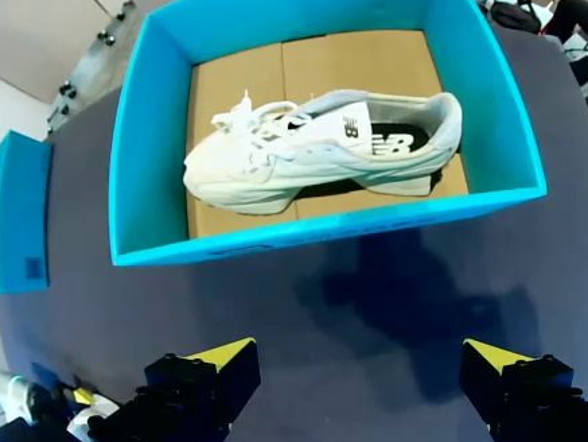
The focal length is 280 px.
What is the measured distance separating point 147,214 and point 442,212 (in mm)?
276

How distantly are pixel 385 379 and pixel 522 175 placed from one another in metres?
0.275

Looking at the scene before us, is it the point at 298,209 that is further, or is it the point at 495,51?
the point at 298,209

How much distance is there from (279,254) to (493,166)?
0.255 meters

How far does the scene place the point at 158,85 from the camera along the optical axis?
297 millimetres

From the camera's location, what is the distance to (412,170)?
236 millimetres

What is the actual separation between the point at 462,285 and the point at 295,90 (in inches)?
12.77

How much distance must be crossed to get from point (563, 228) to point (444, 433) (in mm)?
342

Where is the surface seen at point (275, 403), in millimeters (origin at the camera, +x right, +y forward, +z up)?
(-37, 312, -231)

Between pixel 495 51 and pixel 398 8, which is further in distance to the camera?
pixel 398 8

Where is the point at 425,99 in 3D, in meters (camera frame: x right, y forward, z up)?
(0.115, 0.224, 0.116)

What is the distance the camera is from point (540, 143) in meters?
0.285

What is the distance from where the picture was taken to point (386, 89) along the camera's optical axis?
1.072 feet

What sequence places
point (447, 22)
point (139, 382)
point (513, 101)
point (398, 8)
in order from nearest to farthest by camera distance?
point (513, 101) → point (447, 22) → point (398, 8) → point (139, 382)

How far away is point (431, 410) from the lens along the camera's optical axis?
0.898ft

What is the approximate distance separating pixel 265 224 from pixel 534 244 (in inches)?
13.87

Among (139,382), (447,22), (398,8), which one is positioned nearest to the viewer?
(447,22)

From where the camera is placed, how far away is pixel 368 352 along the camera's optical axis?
0.299 metres

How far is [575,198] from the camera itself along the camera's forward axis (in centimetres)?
26.3

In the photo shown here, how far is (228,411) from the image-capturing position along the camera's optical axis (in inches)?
3.07

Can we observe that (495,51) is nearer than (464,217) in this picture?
Yes

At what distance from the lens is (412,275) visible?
11.83 inches

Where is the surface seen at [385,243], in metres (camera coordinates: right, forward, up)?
(0.104, 0.310, -0.025)
